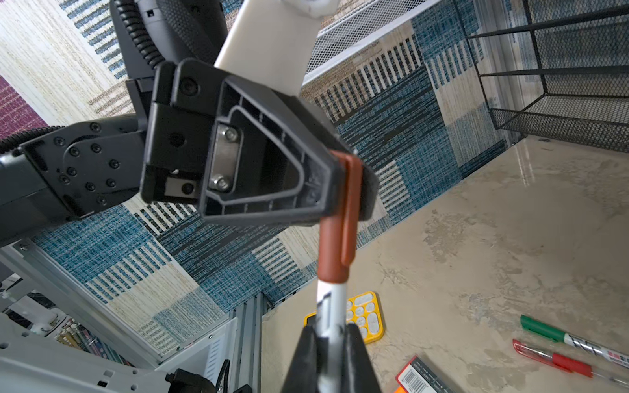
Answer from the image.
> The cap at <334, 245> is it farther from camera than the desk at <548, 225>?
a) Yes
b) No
b) No
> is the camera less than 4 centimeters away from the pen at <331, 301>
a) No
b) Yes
a) No
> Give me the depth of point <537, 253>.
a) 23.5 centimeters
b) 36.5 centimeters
b) 36.5 centimeters
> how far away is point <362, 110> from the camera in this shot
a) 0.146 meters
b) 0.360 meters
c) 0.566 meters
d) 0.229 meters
c) 0.566 meters
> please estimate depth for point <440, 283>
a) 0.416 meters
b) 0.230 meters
a) 0.416 meters
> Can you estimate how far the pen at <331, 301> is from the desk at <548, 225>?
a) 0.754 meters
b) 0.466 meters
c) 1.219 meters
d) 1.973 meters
b) 0.466 meters
